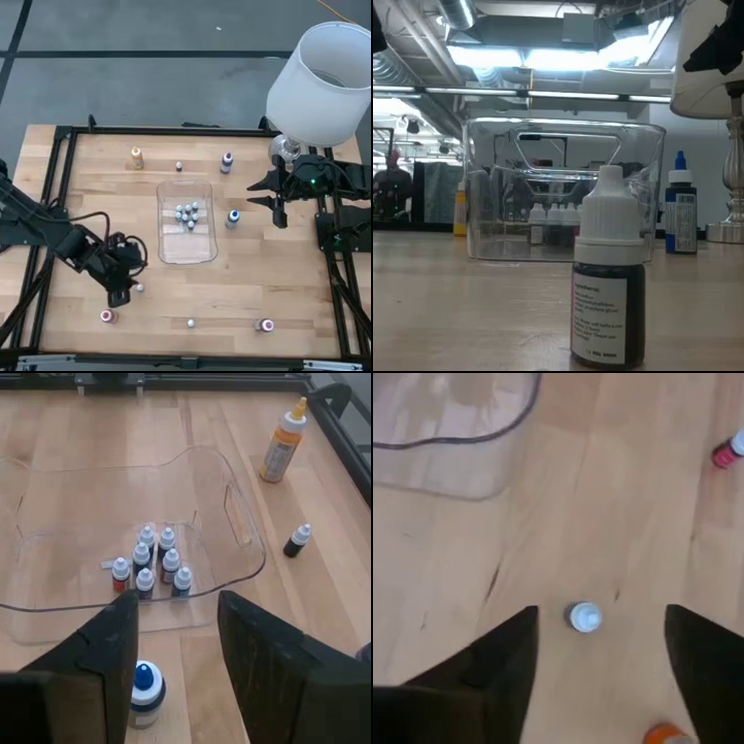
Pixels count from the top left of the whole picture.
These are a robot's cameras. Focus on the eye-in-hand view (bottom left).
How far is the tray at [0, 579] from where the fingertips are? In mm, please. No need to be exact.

311 mm

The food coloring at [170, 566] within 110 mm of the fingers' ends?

no

